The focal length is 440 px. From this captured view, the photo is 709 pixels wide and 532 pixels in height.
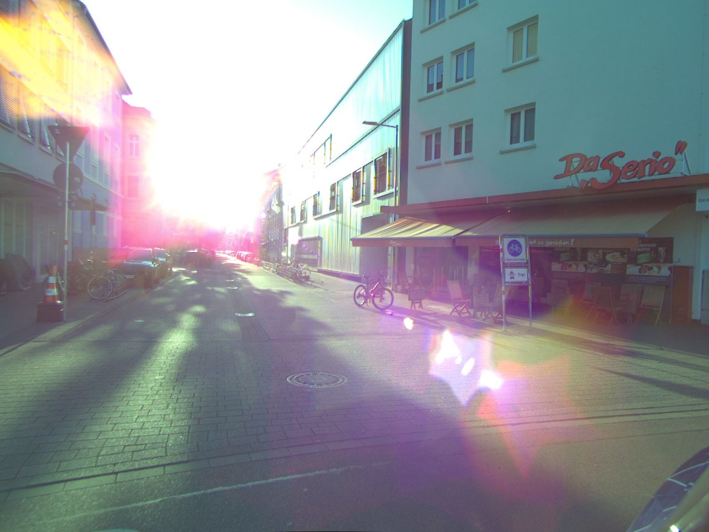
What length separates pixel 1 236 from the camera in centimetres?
1338

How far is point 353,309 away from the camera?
1316cm

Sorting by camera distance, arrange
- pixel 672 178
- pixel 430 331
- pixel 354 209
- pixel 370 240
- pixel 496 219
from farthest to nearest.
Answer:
pixel 354 209 > pixel 370 240 > pixel 496 219 > pixel 672 178 > pixel 430 331

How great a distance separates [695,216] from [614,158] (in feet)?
8.27

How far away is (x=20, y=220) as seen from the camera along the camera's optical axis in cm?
1470

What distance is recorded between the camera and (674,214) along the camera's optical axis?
12.3 metres

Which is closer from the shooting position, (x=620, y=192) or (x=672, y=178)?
(x=672, y=178)

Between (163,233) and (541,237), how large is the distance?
179 ft

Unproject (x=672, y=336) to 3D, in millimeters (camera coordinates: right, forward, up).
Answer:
(6672, 9702, -1416)

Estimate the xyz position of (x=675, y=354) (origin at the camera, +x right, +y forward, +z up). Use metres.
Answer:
(5.45, 7.87, -1.45)

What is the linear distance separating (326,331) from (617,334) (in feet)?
20.2

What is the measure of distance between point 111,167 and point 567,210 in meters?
26.5

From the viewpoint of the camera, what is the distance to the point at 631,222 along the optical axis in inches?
417

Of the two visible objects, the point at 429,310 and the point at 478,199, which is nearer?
the point at 429,310

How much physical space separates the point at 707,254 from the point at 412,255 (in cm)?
997

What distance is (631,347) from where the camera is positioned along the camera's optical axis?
330 inches

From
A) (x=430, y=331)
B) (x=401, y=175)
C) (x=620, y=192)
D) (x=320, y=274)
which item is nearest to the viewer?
(x=430, y=331)

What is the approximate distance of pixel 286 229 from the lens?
5167 cm

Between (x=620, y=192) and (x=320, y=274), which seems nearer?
(x=620, y=192)

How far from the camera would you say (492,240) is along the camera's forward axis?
12.5m

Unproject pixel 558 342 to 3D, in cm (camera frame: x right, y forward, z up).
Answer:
(389, 871, -140)

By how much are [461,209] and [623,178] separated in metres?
5.84

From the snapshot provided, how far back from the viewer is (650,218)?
10.5m
